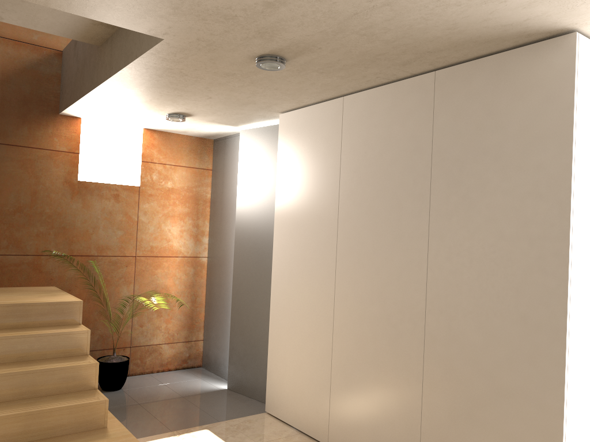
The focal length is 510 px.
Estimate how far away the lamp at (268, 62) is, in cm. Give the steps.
Edges: (255, 60), (285, 63)
Physical size ≈ 17.6 cm
Apparent size = √((285 - 255)² + (63 - 60)²) = 30 px
Depth = focal length × physical size / apparent size = 510 × 17.6 / 30 = 299.2 cm
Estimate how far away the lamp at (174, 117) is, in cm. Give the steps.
Edges: (166, 117), (185, 117)
Physical size ≈ 17.4 cm
Apparent size = 185 - 166 = 19 px
Depth = focal length × physical size / apparent size = 510 × 17.4 / 19 = 467.1 cm
